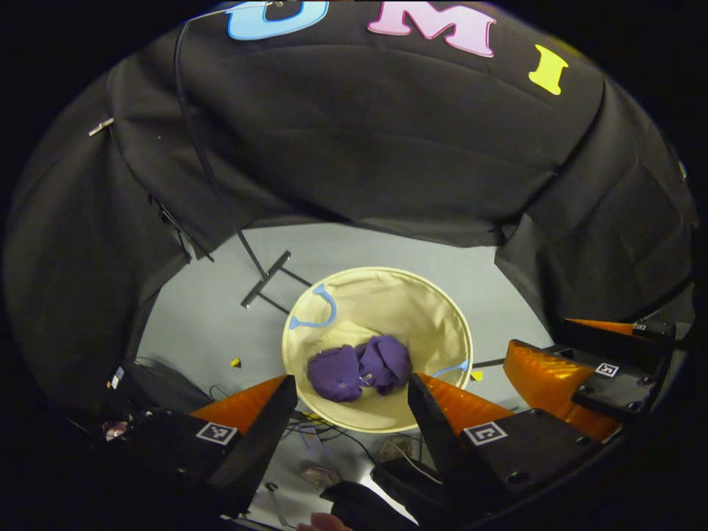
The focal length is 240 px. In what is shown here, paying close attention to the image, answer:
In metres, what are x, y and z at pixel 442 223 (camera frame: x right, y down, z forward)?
(0.377, -0.207, 0.948)

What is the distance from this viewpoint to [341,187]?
0.799m

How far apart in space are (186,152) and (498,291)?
1.513 meters

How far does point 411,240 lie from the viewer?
1.075 m

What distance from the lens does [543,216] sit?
0.748 meters

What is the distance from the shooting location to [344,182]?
77.7 cm

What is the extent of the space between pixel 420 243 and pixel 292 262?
0.593 meters

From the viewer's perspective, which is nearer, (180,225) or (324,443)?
(324,443)

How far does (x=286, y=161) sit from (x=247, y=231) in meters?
0.495

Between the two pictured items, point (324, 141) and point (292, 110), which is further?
point (324, 141)

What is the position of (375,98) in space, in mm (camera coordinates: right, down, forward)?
(59, -508, 480)

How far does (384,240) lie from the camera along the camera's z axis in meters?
1.062

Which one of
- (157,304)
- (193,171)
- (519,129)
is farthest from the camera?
(157,304)

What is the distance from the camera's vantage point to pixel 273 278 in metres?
0.921

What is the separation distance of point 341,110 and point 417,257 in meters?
0.760

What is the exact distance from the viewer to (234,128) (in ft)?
1.790

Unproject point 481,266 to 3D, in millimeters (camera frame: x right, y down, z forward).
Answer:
(657, 4, 1087)

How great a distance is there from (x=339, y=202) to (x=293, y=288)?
0.418 metres

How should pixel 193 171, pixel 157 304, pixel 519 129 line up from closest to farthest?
pixel 519 129 < pixel 193 171 < pixel 157 304

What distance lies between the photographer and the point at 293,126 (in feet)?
1.865

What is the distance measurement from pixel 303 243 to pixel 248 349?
0.554 m

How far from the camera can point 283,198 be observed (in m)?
0.843
